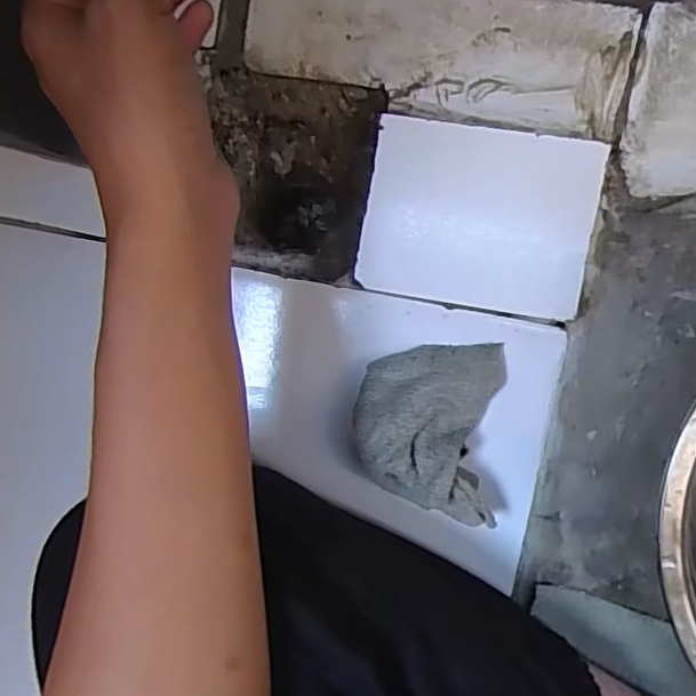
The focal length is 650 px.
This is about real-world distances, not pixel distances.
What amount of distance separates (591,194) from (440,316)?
0.097 metres

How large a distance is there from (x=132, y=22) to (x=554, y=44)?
0.774 ft

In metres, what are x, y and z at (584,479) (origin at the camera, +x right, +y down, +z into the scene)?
(0.126, 0.070, 0.346)

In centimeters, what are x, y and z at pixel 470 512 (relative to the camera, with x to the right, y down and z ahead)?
(6.1, 8.3, 32.6)

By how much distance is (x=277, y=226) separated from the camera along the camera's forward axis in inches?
18.65

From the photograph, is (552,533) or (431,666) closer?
(431,666)

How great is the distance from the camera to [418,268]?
0.348 m

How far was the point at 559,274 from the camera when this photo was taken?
33.8 cm

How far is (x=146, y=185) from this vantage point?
8.28 inches

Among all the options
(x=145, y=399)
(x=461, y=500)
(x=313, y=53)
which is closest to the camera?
(x=145, y=399)

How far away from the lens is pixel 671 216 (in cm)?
33.0

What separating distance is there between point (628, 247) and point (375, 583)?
0.209m

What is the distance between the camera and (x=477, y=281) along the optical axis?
0.347 metres

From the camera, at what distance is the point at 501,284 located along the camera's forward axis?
0.345m

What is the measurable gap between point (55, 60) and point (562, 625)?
1.158 feet

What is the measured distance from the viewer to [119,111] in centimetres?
20.5

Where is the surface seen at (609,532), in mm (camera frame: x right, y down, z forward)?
(140, 98, 348)

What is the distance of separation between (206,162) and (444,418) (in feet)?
0.604

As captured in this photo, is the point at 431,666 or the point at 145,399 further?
the point at 431,666

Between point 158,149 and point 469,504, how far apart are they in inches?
8.74

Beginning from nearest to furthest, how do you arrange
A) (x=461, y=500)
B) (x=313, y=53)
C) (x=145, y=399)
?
(x=145, y=399) → (x=461, y=500) → (x=313, y=53)

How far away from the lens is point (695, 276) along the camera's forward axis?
0.329 meters

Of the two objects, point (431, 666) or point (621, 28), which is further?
point (621, 28)
